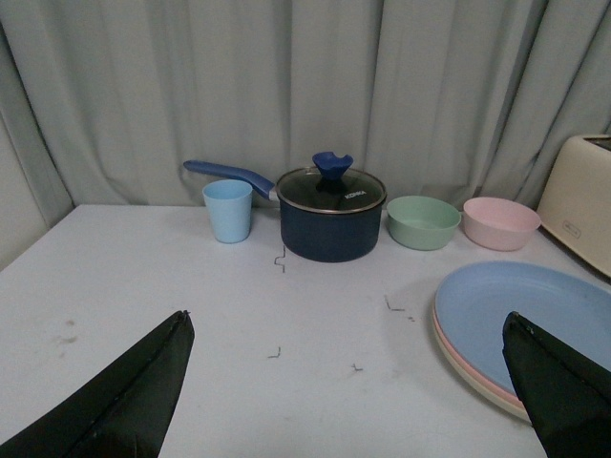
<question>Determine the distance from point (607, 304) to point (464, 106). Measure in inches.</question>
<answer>Around 13.4 in</answer>
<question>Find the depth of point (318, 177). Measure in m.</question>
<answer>Around 0.596 m</answer>
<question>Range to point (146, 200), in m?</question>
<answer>Around 0.705 m</answer>
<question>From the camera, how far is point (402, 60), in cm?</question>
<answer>Around 54.2 cm</answer>
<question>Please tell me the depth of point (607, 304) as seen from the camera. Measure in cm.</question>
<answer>Around 45.2 cm</answer>
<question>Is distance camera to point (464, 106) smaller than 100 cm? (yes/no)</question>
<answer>Yes</answer>
